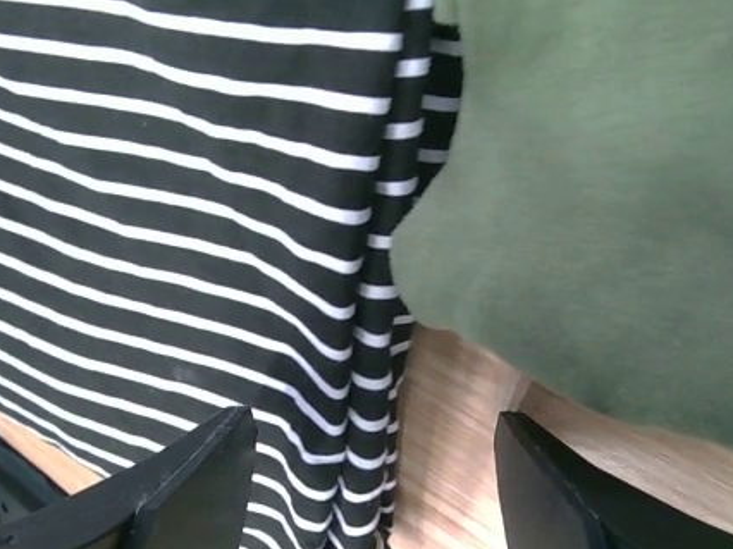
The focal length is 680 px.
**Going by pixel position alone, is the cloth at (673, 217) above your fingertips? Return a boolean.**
true

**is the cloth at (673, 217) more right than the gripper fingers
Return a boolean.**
true

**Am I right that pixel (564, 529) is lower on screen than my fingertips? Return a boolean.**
true

